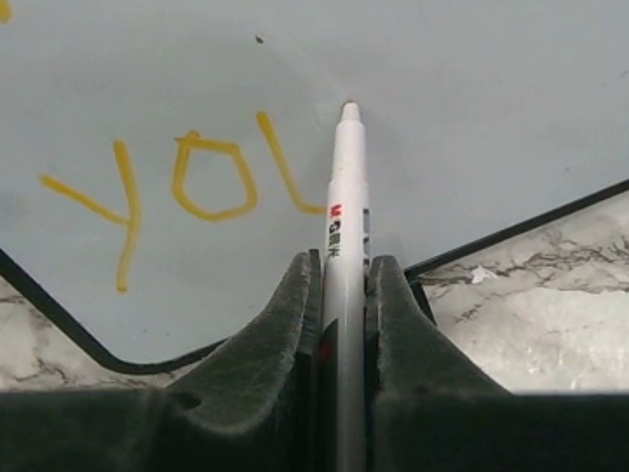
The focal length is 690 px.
Input: Would you say point column 537, row 340 or point column 365, row 260 is farther from the camera?
Output: Point column 537, row 340, it's more distant.
Input: Estimate the camera's range to point column 403, row 148.
Output: Depth: 19.9 cm.
Input: Identify the one closer to the camera: point column 25, row 46 or point column 483, row 227.
Output: Point column 25, row 46 is nearer the lens.
